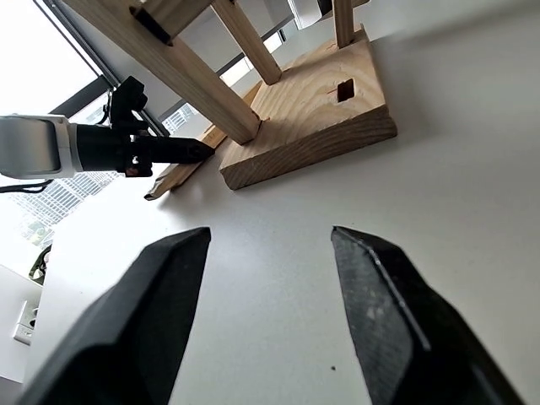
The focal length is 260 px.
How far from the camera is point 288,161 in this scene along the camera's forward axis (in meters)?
0.205

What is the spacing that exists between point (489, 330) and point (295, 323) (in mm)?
71

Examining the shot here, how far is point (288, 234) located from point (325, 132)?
0.258ft

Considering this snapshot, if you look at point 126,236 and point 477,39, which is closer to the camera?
point 477,39

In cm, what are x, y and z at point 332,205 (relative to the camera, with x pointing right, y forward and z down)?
(3.8, 15.7, -0.8)

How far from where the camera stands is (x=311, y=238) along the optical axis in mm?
148

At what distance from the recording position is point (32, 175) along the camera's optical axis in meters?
0.246

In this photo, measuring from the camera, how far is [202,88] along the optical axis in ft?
0.658

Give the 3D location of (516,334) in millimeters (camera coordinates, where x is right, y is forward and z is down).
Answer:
(77, 79, 36)

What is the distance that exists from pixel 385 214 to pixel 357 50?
201 millimetres

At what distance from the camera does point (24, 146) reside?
23.2 cm

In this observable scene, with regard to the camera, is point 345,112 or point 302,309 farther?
point 345,112

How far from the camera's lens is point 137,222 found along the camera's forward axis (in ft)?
1.027

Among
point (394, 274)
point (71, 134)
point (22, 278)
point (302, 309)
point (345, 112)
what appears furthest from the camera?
point (22, 278)

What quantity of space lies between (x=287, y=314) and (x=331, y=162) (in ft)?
0.379

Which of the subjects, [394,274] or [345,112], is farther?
[345,112]

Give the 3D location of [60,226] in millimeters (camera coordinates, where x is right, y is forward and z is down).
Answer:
(-403, 493, 17)

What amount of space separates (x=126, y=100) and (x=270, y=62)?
17.0cm

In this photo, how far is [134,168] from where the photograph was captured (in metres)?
0.301

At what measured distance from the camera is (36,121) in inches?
9.32

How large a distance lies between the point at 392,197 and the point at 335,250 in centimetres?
6.1

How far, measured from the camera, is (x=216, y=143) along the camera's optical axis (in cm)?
35.1

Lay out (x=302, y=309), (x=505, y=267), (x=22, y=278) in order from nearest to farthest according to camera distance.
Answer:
(x=505, y=267) < (x=302, y=309) < (x=22, y=278)
